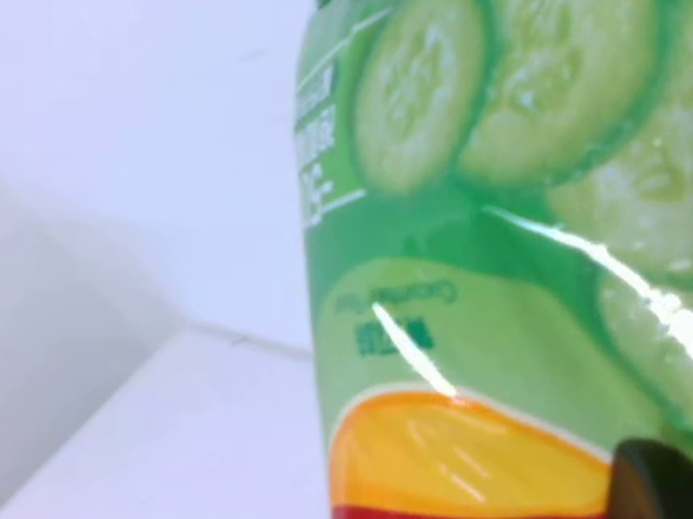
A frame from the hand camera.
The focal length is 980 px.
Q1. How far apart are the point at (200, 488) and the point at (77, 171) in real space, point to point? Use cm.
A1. It's about 25.1 centimeters.

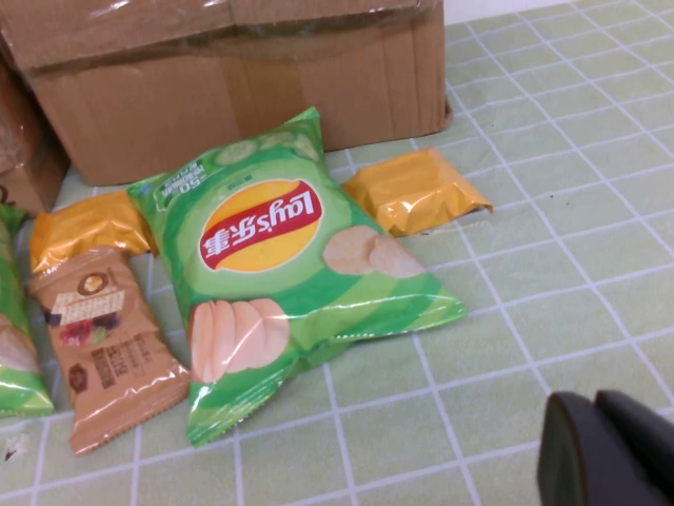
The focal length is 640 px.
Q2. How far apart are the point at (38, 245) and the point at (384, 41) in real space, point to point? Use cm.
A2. It's about 25.8 centimeters.

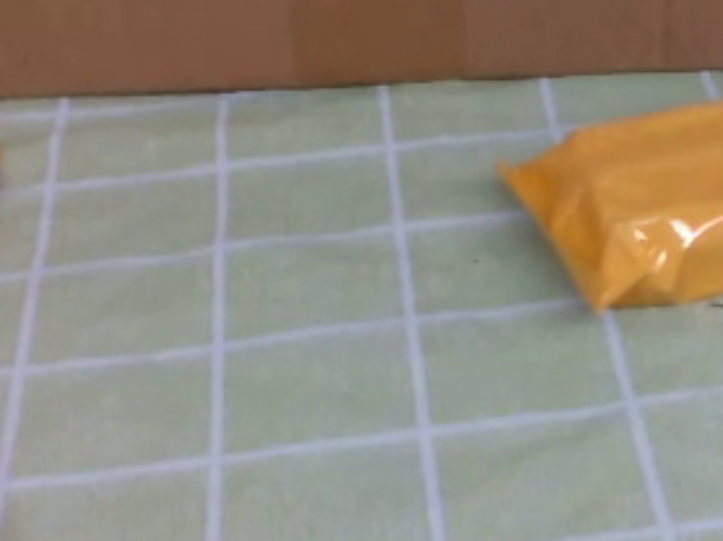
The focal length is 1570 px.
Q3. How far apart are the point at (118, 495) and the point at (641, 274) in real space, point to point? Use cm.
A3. It's about 13.1 centimeters.

